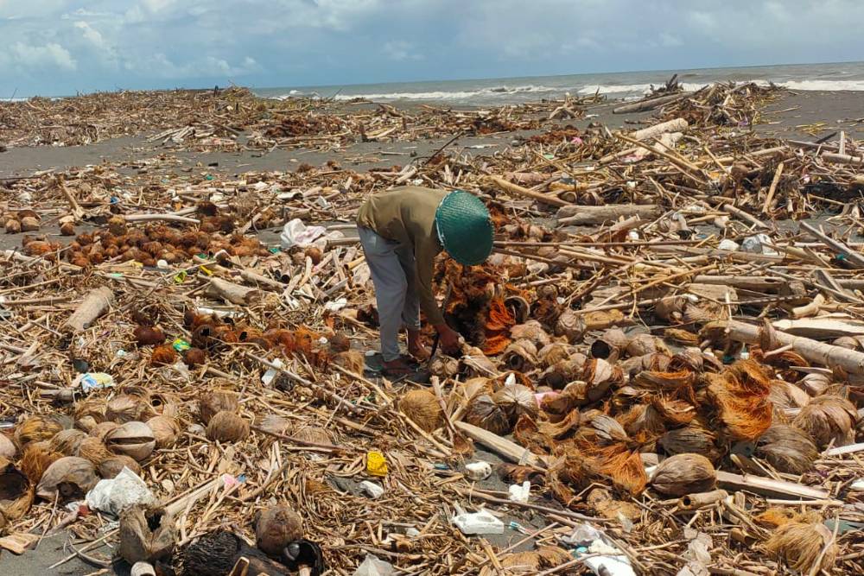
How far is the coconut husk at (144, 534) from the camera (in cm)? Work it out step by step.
Edges: (147, 504), (147, 562)
Physical span ≈ 26.6 cm
Span in pixels = 562 − 504 = 58 px
Focal length ≈ 700 px
Depth = focal length × physical span / span in pixels = 700 × 26.6 / 58 = 321.0 cm
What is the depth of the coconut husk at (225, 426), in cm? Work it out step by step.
Edges: (205, 428), (249, 428)
Physical span ≈ 27.0 cm
Span in pixels = 249 − 205 = 44 px
Depth = focal length × physical span / span in pixels = 700 × 27.0 / 44 = 429.5 cm
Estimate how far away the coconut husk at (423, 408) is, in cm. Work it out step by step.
Edges: (406, 391), (441, 426)
Physical span ≈ 32.2 cm
Span in pixels = √((441 − 406)² + (426 − 391)²) = 49 px
Depth = focal length × physical span / span in pixels = 700 × 32.2 / 49 = 460.0 cm
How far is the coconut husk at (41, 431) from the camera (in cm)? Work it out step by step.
Edges: (12, 438), (61, 422)
Physical span ≈ 30.4 cm
Span in pixels = √((61 − 12)² + (438 − 422)²) = 52 px
Depth = focal length × physical span / span in pixels = 700 × 30.4 / 52 = 409.2 cm
